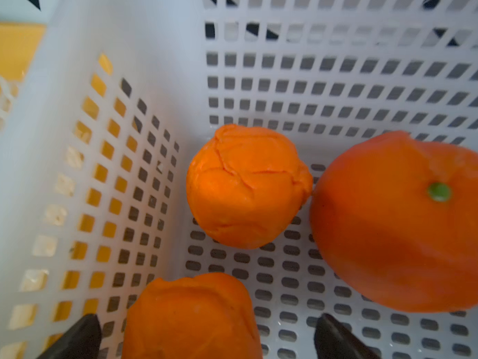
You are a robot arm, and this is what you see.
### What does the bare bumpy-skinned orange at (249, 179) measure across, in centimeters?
I'd put it at 5.5 centimeters.

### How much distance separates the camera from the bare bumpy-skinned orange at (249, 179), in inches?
Looks like 4.2 inches.

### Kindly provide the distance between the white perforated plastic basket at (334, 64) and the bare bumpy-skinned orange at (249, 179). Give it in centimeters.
Around 7.8 centimeters.

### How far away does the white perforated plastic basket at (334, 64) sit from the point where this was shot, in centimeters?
Roughly 12.4 centimeters from the viewpoint.

